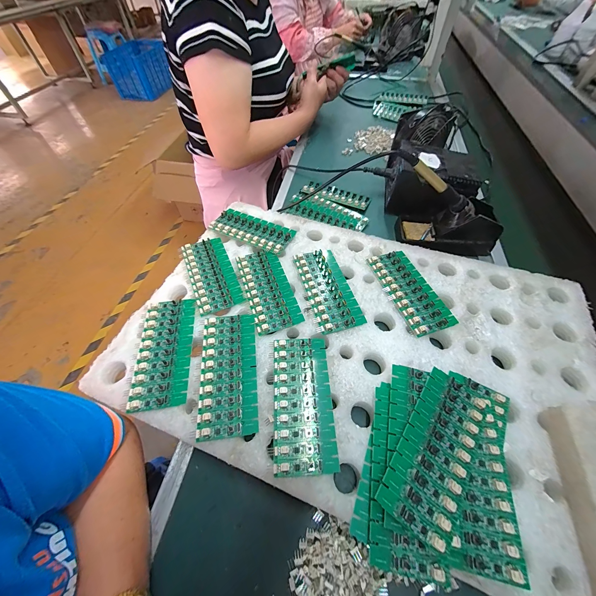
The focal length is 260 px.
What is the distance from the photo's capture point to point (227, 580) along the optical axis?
0.748ft

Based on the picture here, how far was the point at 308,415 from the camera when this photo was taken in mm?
270

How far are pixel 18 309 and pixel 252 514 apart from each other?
172.0 cm

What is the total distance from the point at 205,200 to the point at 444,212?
67.3cm

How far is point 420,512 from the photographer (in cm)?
20.3

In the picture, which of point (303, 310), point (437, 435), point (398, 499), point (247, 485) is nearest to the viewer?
point (398, 499)

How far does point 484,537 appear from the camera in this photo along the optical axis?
20.8cm

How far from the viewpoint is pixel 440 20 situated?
806 millimetres

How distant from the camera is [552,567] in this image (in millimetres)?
206

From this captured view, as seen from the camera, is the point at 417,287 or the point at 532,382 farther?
the point at 417,287

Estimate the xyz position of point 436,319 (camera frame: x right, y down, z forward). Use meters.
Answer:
(0.178, 0.028, 0.333)

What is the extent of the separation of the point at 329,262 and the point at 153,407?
290 millimetres

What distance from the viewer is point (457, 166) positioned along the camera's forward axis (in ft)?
1.488

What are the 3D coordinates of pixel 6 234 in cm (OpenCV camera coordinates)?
(-190.4, -41.5, 168.5)

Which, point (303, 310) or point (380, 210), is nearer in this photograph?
point (303, 310)

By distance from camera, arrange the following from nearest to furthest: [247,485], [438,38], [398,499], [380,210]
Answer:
[398,499], [247,485], [380,210], [438,38]

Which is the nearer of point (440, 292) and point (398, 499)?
point (398, 499)

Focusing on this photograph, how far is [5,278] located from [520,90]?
7.669 feet

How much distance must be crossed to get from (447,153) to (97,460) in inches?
26.33

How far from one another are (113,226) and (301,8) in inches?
60.73

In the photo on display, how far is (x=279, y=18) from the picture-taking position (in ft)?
3.699

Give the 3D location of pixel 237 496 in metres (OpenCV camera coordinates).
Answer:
(-0.061, 0.200, 0.261)

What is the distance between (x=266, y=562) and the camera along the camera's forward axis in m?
0.234
